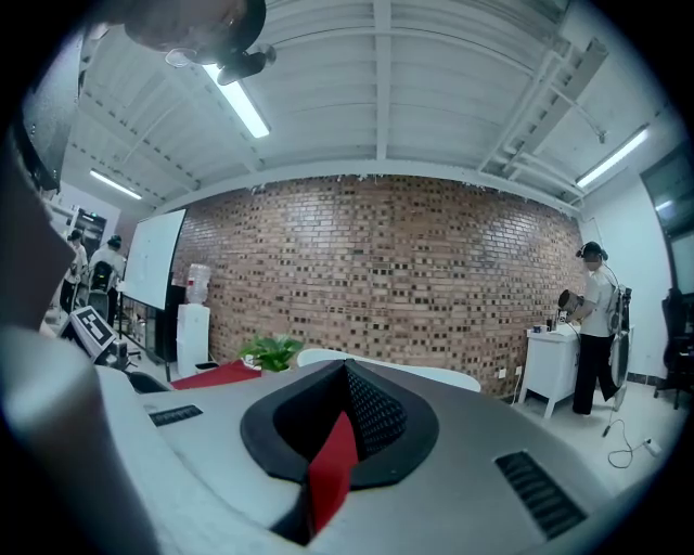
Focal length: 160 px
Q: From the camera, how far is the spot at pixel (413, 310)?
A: Looks like 1.61 m.
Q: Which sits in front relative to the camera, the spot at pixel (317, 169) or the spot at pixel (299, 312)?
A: The spot at pixel (299, 312), by the look of it.
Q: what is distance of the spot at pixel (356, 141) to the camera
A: Roughly 1.97 m from the viewpoint.
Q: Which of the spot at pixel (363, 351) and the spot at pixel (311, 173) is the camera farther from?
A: The spot at pixel (311, 173), by depth.
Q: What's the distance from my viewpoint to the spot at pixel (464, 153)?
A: Roughly 1.80 m.
